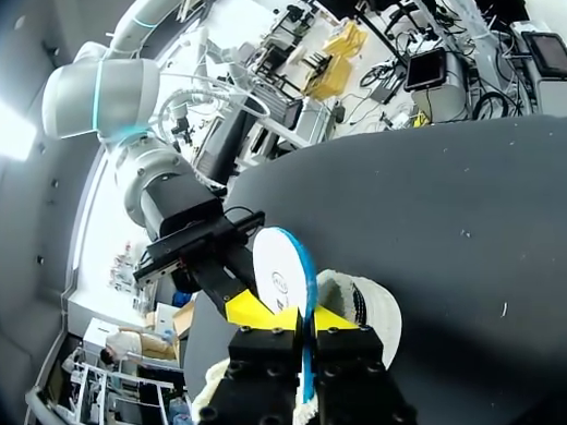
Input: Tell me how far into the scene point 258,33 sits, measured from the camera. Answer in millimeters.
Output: 4265
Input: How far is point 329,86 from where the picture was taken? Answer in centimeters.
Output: 183.5
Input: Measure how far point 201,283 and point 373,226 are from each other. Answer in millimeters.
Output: 151
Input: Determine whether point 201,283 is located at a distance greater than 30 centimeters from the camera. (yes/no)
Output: no
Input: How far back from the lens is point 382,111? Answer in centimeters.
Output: 135.3
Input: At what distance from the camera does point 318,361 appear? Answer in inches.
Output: 2.7
